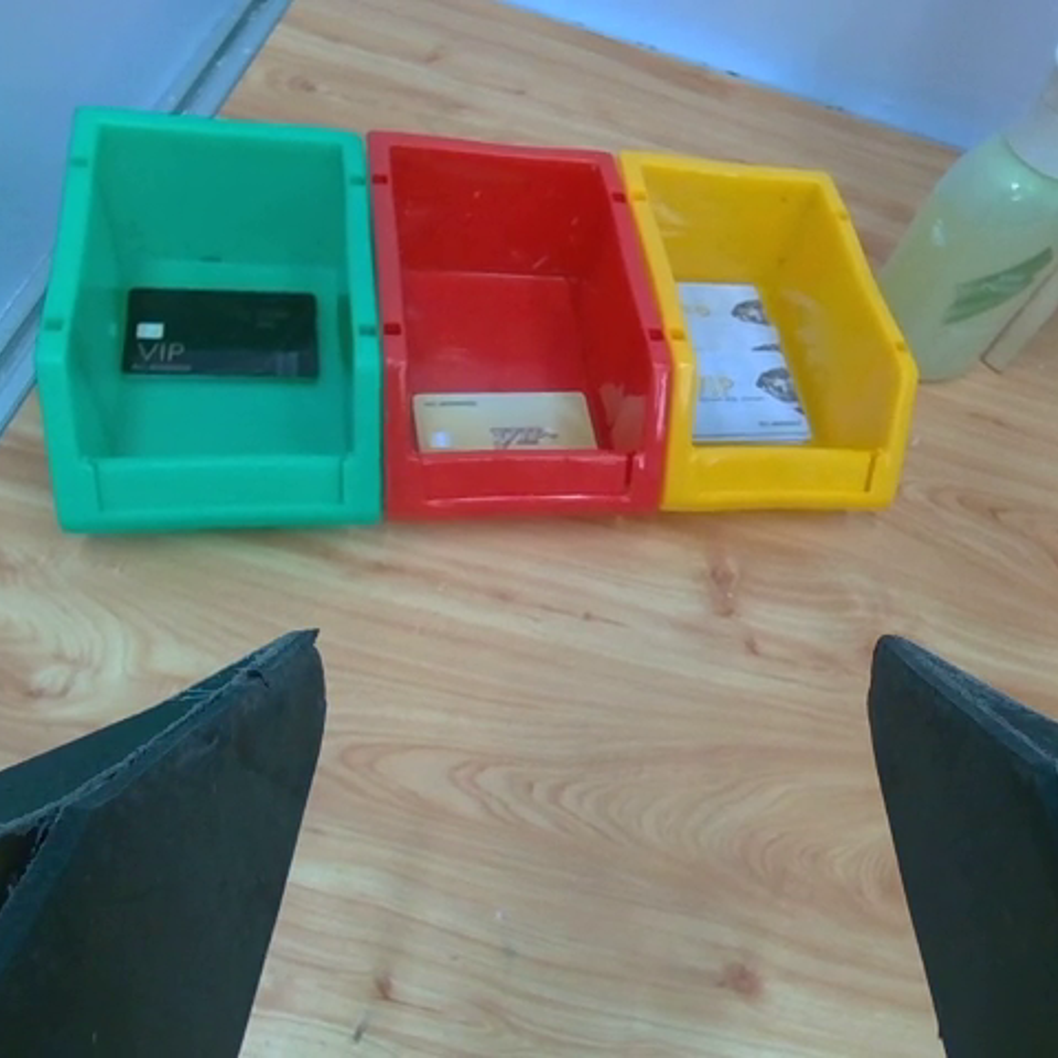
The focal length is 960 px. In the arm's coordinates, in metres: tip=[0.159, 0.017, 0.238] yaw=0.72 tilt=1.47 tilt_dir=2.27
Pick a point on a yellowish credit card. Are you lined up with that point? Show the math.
Yellowish credit card: pixel (466, 419)
Going straight down, the gripper lands at: (454, 936)
Gap right in the picture ≈ -0.016 m
Gap up in the picture ≈ 0.230 m
Picture right, in the arm's axes = (cos(yaw), sin(yaw)) = (cos(0.72), sin(0.72)) = (0.752, 0.659)
Picture up, in the arm's axes = (-sin(yaw), cos(yaw)) = (-0.659, 0.752)
Move = gap right × picture right + gap up × picture up = -0.016 × (0.752, 0.659) + 0.230 × (-0.659, 0.752) = (-0.164, 0.162) m
Goal = tip + move = (0.159, 0.017) + (-0.164, 0.162) = (-0.005, 0.179) m
Distance to move = √((-0.164)² + 0.162²) = 0.231 m
Lined up (within 0.02 m)? 0.231 ≥ 0.02, so no
